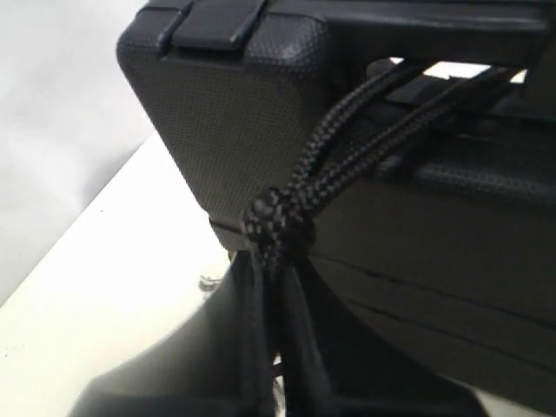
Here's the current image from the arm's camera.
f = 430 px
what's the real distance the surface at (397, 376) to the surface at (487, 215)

8.8 cm

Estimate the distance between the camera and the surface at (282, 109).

14.5 cm

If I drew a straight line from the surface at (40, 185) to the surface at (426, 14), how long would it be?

37.8 cm

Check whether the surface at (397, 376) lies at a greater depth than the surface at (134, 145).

No

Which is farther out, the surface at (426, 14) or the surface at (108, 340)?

The surface at (108, 340)

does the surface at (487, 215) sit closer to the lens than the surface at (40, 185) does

Yes

